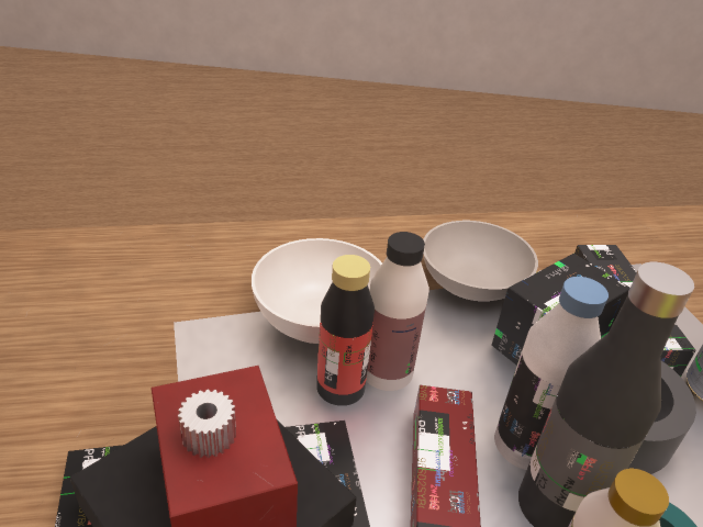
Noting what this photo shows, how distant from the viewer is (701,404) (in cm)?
60.0

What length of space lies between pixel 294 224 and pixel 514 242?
0.873 feet

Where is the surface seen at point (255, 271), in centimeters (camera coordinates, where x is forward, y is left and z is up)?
(62.5, 9.6, -0.8)

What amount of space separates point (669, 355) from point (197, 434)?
0.455 meters

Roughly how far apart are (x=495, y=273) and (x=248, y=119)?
2103 millimetres

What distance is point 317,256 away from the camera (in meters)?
0.683

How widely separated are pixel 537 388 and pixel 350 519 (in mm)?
168

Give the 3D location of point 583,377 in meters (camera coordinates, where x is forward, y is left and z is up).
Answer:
(0.407, -0.148, -0.072)

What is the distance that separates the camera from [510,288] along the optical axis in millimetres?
594

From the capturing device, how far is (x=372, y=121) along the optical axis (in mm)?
2710

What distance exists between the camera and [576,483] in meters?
0.439

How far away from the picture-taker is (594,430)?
0.407 meters

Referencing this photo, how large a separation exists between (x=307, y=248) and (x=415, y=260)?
19.8 centimetres

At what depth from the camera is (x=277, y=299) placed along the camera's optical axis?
2.151 feet

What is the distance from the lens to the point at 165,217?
2027 mm

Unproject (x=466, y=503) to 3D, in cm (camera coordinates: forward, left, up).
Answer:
(45.3, -8.2, -17.1)

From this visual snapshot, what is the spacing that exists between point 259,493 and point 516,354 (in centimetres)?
33.2

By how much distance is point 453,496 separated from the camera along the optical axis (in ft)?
1.499
